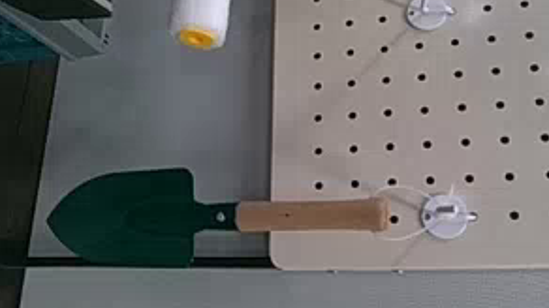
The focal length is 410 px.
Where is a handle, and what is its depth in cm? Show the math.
Pixel: (354, 215)
Endpoints: (237, 216), (388, 213)
Span in pixels = sqrt((388 - 237)^2 + (216 - 213)^2) = 151 px
Physical span: about 8.7 cm
Depth = focal length * physical span / span in pixels = 410 * 8.7 / 151 = 23.6 cm
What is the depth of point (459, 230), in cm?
29.8
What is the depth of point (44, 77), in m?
0.430
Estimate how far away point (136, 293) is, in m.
0.364
